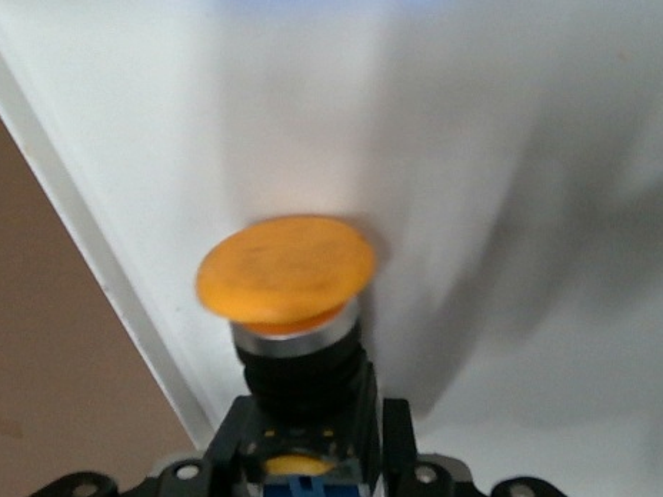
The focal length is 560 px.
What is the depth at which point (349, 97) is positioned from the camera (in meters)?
0.119

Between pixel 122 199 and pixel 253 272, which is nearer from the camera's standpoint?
pixel 253 272

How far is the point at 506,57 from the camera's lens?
109 millimetres

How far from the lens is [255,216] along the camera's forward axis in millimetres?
139

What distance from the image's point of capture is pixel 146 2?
4.58 inches

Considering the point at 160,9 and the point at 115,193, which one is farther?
the point at 115,193

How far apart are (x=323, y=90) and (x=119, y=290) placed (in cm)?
8.0

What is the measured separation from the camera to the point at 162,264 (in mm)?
152

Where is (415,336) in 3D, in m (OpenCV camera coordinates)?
(0.023, 0.024, 0.150)

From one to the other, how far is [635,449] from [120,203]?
160mm

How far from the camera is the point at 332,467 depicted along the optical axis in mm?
123

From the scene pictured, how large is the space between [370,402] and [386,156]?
0.196ft

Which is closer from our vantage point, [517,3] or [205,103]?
[517,3]

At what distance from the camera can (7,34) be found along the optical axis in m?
0.125

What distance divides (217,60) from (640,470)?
0.165 m

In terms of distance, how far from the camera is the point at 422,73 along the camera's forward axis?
0.373 ft

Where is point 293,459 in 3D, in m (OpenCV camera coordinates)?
(-0.008, 0.047, 0.124)

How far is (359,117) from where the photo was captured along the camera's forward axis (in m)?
0.121

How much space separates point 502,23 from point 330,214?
2.27 inches

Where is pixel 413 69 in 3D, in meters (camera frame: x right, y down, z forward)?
(0.017, -0.038, 0.114)
